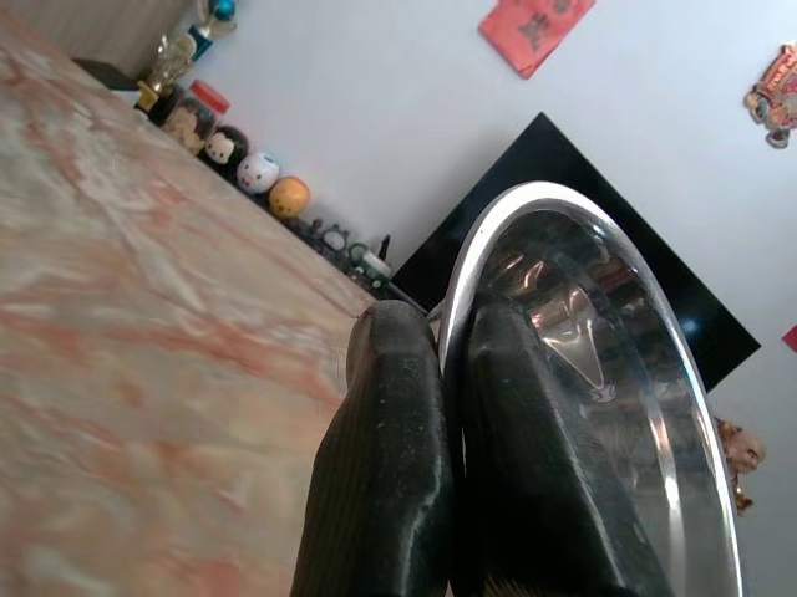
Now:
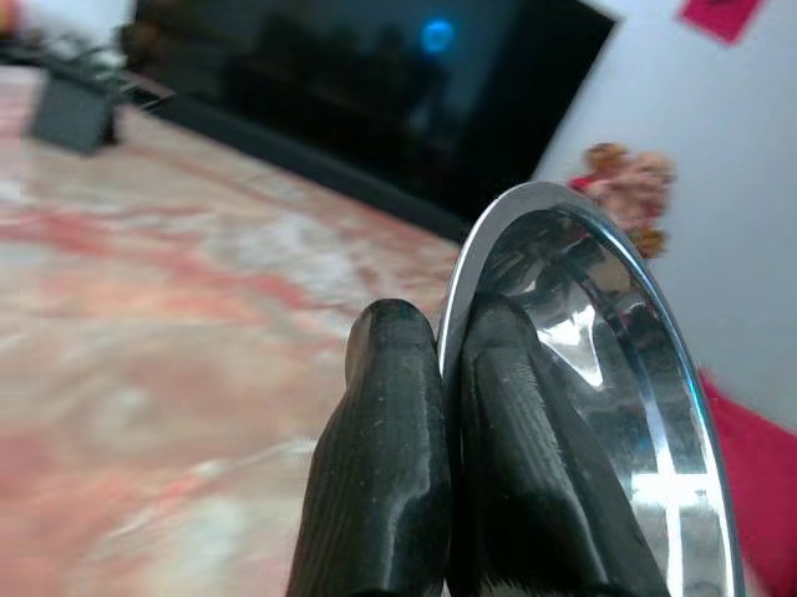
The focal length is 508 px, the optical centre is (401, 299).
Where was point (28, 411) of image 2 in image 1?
[277, 560]
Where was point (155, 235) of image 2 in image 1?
[289, 355]
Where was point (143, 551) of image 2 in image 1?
out of view
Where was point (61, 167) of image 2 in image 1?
[209, 265]
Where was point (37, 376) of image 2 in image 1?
[271, 522]
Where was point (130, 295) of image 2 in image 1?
[294, 428]
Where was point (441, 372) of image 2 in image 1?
on the gripper
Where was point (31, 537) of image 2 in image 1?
out of view
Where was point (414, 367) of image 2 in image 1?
on the gripper
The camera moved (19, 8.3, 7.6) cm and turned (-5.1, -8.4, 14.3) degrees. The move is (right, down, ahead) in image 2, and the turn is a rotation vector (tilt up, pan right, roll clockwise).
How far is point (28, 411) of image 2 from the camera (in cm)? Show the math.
In image 1: (277, 560)
Lens distortion: small
Corrected for the turn = (277, 560) rotated by (5.1, 8.4, -14.3) degrees = (415, 514)
Disparity in x = 415 - 28 = 387 px
Pixels from centre = 415 - 401 = 14 px
Depth = (focal length * move right - pixels from centre * move ahead) / disparity = (508 * 19 - 14 * 7.6) / 387 = (9652 - 106.4) / 387 = 9545.6 / 387 = 24.7 cm
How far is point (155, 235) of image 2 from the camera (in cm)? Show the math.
In image 1: (289, 355)
Lens distortion: small
Corrected for the turn = (289, 355) rotated by (5.1, 8.4, -14.3) degrees = (376, 325)
Disparity in x = 376 - 155 = 221 px
Pixels from centre = 376 - 401 = -25 px
Depth = (focal length * move right - pixels from centre * move ahead) / disparity = (508 * 19 - (-25) * 7.6) / 221 = (9652 - (-190)) / 221 = 9842 / 221 = 44.5 cm
